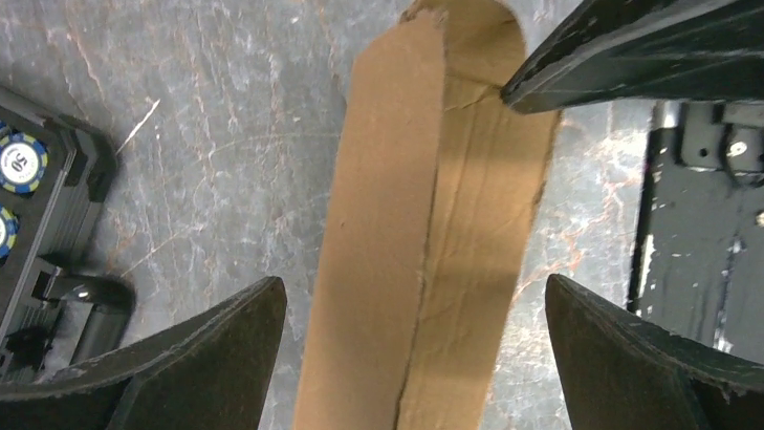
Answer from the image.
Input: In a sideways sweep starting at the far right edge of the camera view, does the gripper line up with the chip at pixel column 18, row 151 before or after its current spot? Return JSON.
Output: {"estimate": "after"}
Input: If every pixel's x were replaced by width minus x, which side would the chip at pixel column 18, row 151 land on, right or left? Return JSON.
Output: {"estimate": "right"}
